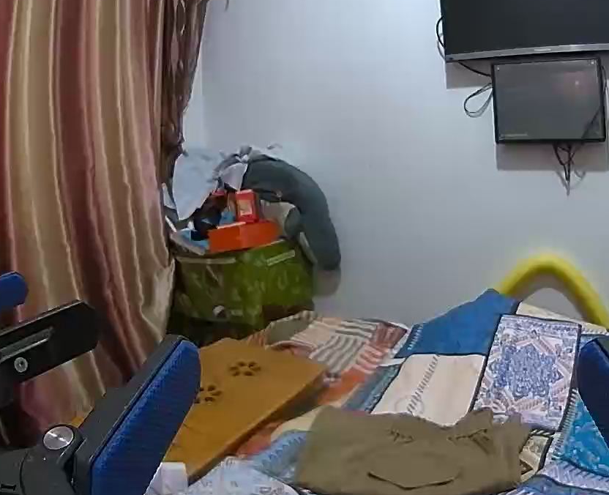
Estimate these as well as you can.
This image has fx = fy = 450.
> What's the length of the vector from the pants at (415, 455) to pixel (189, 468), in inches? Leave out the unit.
15.1
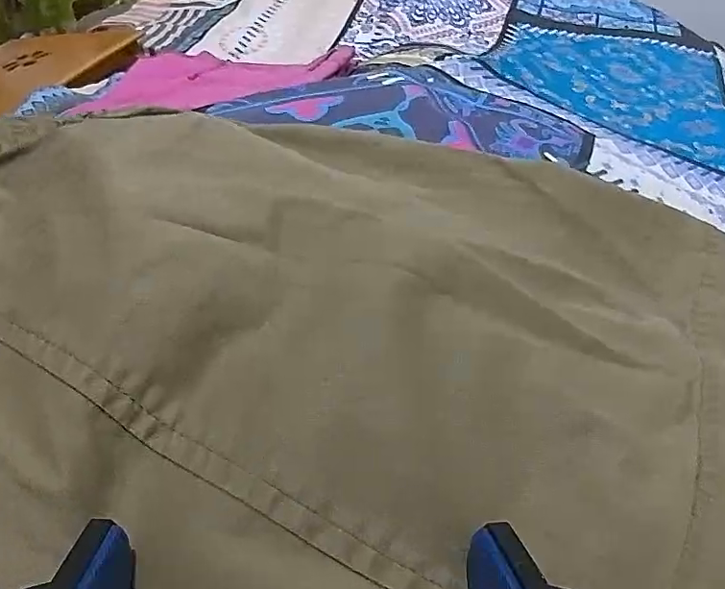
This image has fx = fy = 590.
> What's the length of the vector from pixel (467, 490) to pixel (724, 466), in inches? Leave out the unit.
3.2
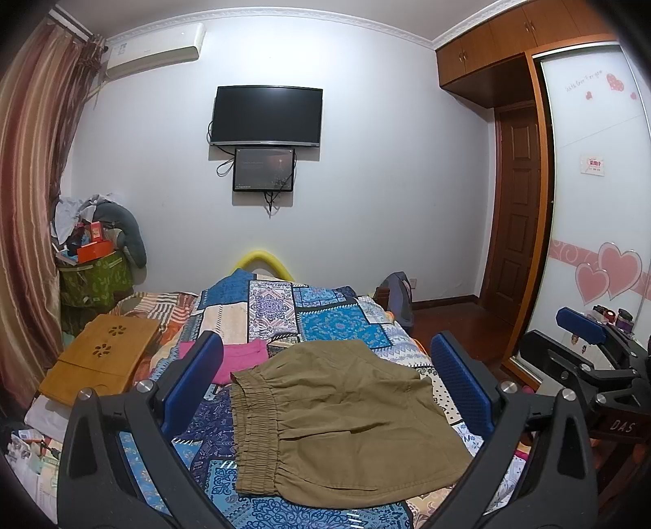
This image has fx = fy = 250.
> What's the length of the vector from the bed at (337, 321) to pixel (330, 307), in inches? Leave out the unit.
4.2
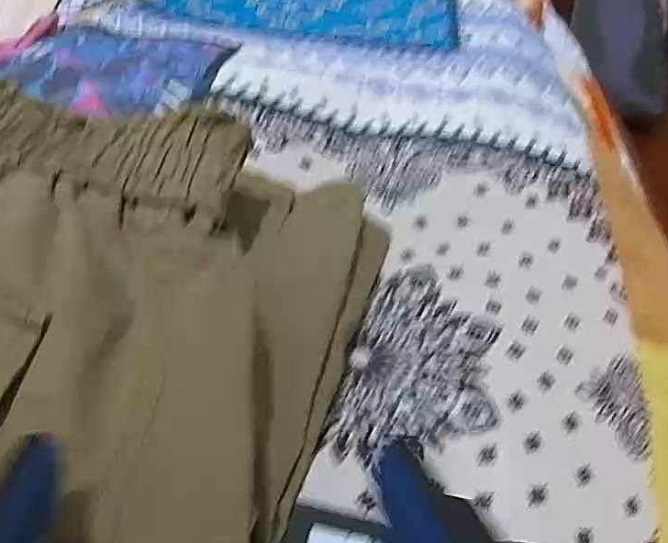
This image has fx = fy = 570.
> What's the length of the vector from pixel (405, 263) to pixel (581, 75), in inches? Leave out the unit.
12.2
